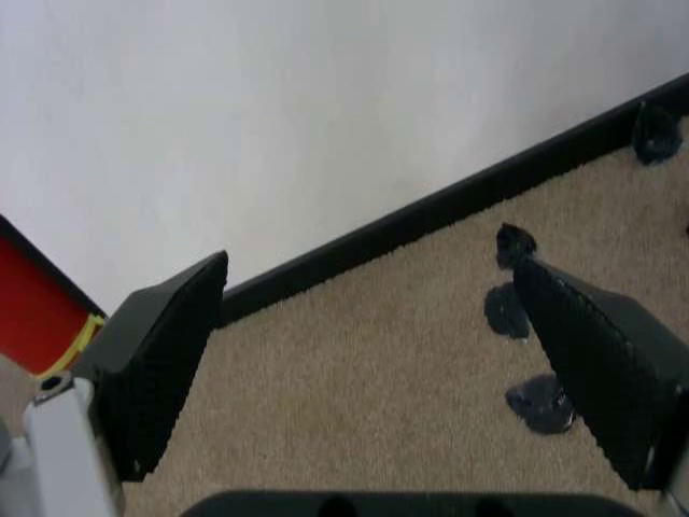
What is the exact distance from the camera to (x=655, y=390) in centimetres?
6.9

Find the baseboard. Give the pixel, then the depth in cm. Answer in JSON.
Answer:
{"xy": [431, 210], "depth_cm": 49.1}

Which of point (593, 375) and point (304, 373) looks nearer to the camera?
point (593, 375)

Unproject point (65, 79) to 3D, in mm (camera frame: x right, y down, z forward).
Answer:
(-290, -143, 363)

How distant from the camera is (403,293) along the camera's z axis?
0.480m

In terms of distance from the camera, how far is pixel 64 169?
1.359 feet

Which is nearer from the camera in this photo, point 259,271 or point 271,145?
point 271,145

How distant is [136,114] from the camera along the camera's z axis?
389 millimetres

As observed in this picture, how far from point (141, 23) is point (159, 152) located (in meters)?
0.109

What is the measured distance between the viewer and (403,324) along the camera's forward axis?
1.498ft

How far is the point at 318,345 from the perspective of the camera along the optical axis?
0.489m

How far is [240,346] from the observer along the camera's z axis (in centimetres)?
54.0

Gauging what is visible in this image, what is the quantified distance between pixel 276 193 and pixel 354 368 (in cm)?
20.0

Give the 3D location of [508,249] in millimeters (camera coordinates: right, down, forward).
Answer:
(217, -11, 454)

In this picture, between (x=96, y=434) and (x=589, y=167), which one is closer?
(x=96, y=434)

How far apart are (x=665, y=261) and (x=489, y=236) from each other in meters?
0.183

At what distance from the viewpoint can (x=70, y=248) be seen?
475 millimetres

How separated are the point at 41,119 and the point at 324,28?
0.320 metres
